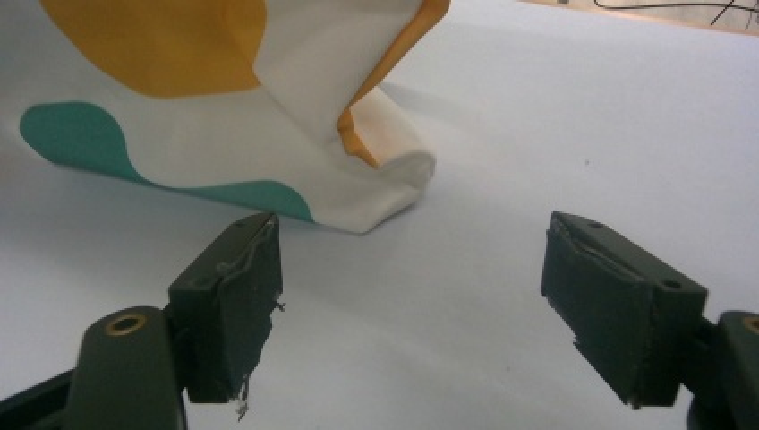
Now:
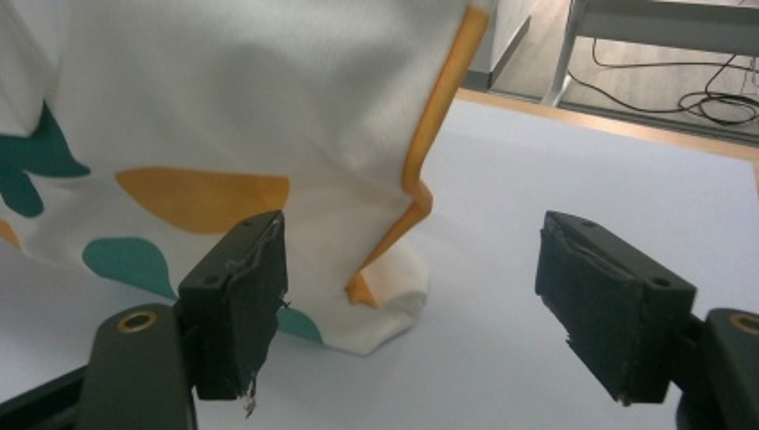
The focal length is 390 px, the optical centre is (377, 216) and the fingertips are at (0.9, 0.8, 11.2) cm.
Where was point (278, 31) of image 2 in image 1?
out of view
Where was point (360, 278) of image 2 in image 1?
[352, 119]
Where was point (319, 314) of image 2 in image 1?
[307, 186]
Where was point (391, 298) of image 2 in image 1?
[393, 157]
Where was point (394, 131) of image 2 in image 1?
out of view
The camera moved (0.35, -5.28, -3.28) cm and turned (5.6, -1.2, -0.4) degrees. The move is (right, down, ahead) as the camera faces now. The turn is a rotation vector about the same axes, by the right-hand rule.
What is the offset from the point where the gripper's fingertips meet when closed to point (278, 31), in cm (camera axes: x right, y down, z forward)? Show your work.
Same point in image 1: out of view, so can't triangulate
Depth by eye ≈ 11.9 cm
Right of the camera = (x − centre x) × depth / focal length = (278 − 377) × 11.9 / 390 = -3.0 cm
Down from the camera = (y − centre y) × depth / focal length = (31 − 216) × 11.9 / 390 = -5.6 cm
From the fingertips = (right, down, depth) − fingertips = (-3.0, -5.6, 11.9) − (0.9, 0.8, 11.2) = (-3.9, -6.4, 0.7) cm
Between the fingers? no
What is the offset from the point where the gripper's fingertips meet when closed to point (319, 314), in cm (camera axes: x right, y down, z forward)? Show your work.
Same point in image 1: (307, 186)
Lens distortion: small
Without the rotation = (307, 186) rotated by (-5.6, 1.2, 0.4) degrees = (316, 224)
Parallax in y = 224 − 314 = -90 px
Pixels from centre = 224 − 216 = 8 px
Depth = (focal length × move down − pixels from centre × move ahead) / parallax = (390 × (-5.28) − 8 × (-3.28)) / (-90) = (-2059.2 − (-26.24)) / (-90) = -2032.96 / (-90) = 22.6 cm
Right of the camera = (x − centre x) × depth / focal length = (319 − 377) × 22.6 / 390 = -3.4 cm
Down from the camera = (y − centre y) × depth / focal length = (314 − 216) × 22.6 / 390 = 5.7 cm
From the fingertips = (right, down, depth) − fingertips = (-3.4, 5.7, 22.6) − (0.9, 0.8, 11.2) = (-4.3, 4.9, 11.4) cm
Between the fingers? no
